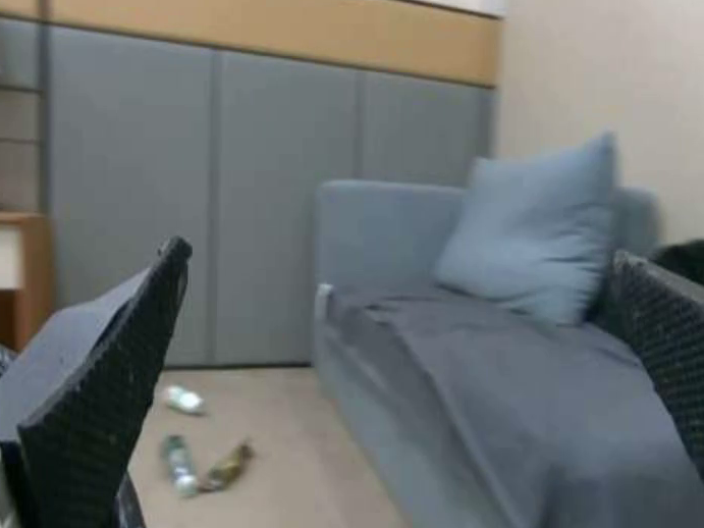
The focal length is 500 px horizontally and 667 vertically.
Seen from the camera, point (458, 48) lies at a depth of 2.07 metres.
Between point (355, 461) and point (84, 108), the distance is 1.26 metres.
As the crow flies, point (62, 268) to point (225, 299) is 0.54 metres.
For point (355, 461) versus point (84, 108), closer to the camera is point (355, 461).
